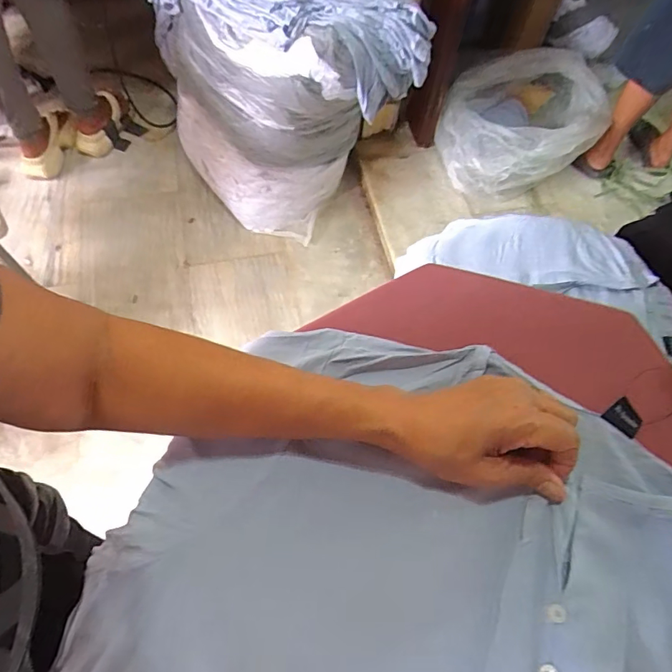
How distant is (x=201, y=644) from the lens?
0.293 meters

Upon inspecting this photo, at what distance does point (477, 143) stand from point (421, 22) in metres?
0.440

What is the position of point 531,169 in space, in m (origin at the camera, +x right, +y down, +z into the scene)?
(0.605, -0.515, 1.466)

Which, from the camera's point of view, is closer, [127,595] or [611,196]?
[127,595]

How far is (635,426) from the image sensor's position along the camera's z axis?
1.150ft

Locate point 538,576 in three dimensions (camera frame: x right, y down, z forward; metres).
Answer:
(0.129, 0.153, 0.301)

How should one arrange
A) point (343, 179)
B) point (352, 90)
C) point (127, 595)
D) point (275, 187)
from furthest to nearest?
point (343, 179) > point (275, 187) > point (352, 90) > point (127, 595)

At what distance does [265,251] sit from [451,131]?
70.2cm

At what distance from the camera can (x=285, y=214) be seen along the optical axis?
1492mm

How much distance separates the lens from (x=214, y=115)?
4.197 ft

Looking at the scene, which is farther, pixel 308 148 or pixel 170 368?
pixel 308 148

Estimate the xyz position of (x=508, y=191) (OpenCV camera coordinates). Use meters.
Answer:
(0.551, -0.461, 1.514)

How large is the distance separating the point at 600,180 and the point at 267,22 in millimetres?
1221

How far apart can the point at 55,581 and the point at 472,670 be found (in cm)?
30.4

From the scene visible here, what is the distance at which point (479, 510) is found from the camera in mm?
323

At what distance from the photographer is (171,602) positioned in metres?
0.300

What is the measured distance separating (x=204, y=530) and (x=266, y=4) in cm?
107.4

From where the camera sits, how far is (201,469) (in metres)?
0.342

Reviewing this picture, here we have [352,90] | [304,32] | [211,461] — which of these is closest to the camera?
[211,461]

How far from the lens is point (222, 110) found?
1227 mm

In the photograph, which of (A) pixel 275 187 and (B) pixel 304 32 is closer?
(B) pixel 304 32

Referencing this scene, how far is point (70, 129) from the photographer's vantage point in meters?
1.517

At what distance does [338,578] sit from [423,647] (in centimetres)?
6.5
